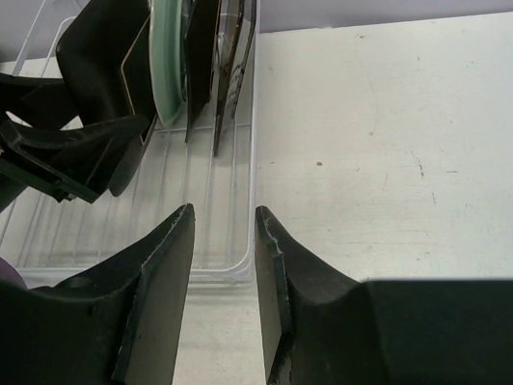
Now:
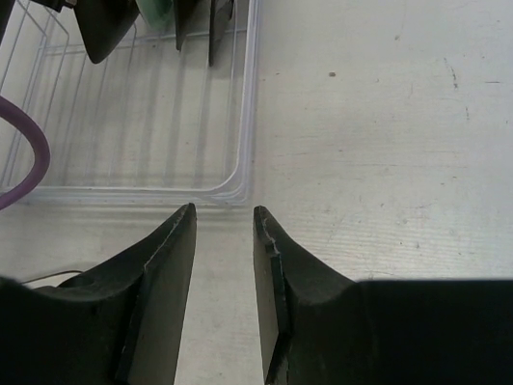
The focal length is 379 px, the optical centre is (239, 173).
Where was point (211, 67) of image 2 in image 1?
[215, 156]
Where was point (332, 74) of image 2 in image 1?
[319, 164]
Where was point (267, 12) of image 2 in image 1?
[262, 109]
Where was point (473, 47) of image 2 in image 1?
[434, 143]
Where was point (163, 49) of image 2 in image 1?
[171, 140]
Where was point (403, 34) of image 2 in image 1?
[376, 130]
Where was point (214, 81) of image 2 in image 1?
[217, 168]
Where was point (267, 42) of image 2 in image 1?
[263, 136]
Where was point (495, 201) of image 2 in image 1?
[463, 273]
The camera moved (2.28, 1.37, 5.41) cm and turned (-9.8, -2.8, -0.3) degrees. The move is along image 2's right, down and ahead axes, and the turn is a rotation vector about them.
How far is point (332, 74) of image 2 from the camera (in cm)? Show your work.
Match in image 1: (319, 164)
Lens distortion: small
With the camera's turn undone = (319, 164) rotated by (9.8, 2.8, 0.3) degrees = (341, 98)
Parallax in y = 98 - 74 = 24 px
Pixels from centre = 98 - 173 = -75 px
Depth = (focal length * move down - pixels from centre * move ahead) / parallax = (379 * 1.37 - (-75) * 5.41) / 24 = (519.23 - (-405.75)) / 24 = 924.98 / 24 = 38.5 cm
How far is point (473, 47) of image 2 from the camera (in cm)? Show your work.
Match in image 1: (434, 143)
Lens distortion: small
With the camera's turn undone = (434, 143) rotated by (9.8, 2.8, 0.3) degrees = (465, 76)
Parallax in y = 76 - 47 = 29 px
Pixels from centre = 76 - 173 = -97 px
Depth = (focal length * move down - pixels from centre * move ahead) / parallax = (379 * 1.37 - (-97) * 5.41) / 29 = (519.23 - (-524.77)) / 29 = 1044 / 29 = 36.0 cm
